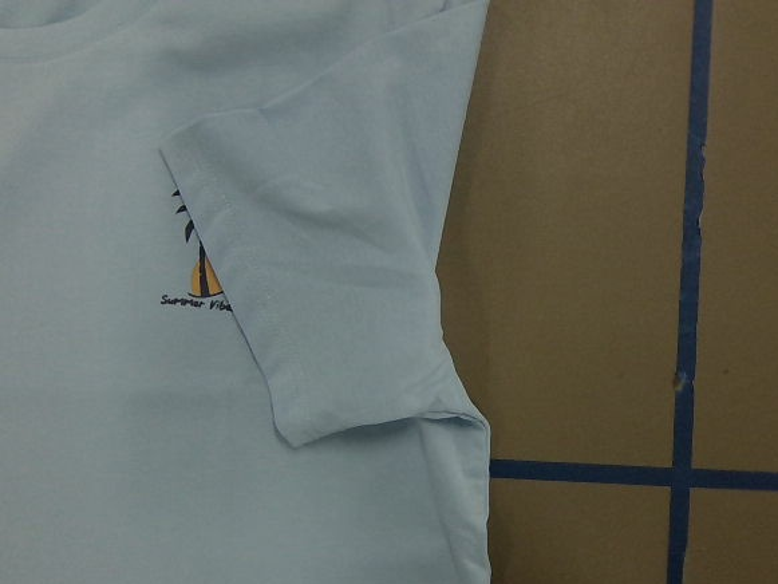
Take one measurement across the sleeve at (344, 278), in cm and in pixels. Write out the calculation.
True size ≈ 19.0 cm
Opposite edges: (322, 73), (360, 425)
Size in pixels = √((360 - 322)² + (425 - 73)²) = 354 px
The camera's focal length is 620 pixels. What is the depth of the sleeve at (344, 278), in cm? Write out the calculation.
Depth = focal length · true size / size in pixels = 620 · 19.0 / 354 = 33.3 cm
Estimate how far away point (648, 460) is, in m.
0.326
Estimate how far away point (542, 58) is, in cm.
33.1
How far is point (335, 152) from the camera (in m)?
0.333
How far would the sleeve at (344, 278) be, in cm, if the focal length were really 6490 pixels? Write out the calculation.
Depth = focal length · true size / size in pixels = 6490 · 19.0 / 354 = 348.3 cm
